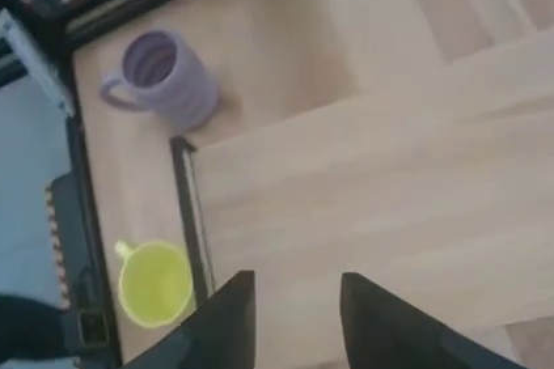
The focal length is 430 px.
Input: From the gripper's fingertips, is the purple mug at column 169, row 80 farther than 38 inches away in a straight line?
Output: no
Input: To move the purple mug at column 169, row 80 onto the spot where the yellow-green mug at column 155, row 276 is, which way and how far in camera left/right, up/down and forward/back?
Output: left 0.7 inches, down 8.4 inches and forward 0.2 inches
